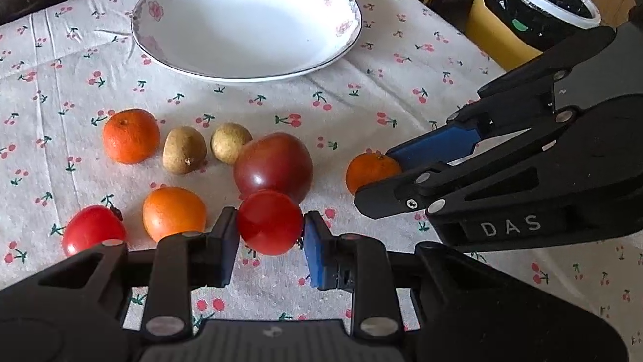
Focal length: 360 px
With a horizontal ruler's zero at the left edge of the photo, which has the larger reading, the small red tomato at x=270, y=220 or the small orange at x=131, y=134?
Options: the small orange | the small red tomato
the small red tomato
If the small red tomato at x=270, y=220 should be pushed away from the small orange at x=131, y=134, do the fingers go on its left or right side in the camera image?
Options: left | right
left
